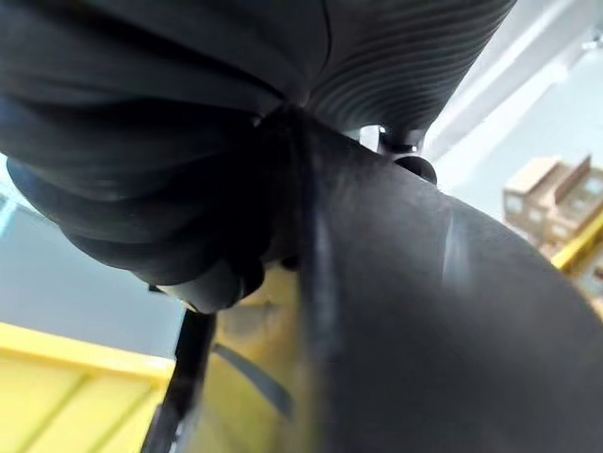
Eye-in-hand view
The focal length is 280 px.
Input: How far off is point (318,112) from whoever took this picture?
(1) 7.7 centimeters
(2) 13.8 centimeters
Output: (1)
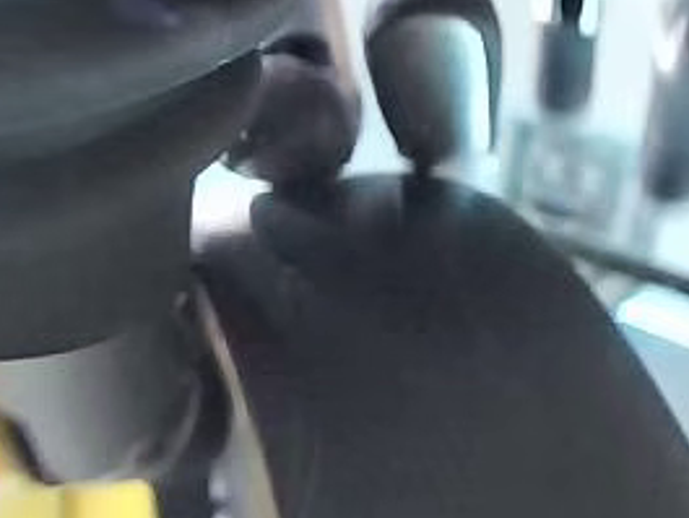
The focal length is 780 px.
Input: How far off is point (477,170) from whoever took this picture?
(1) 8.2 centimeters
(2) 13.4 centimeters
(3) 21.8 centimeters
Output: (2)
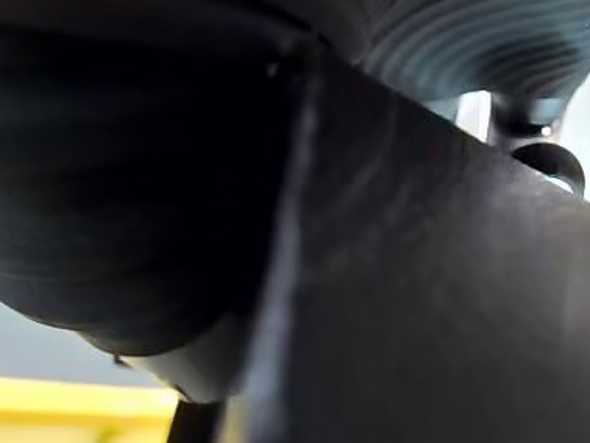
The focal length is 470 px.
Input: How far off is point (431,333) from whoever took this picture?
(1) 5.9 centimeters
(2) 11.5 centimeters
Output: (1)
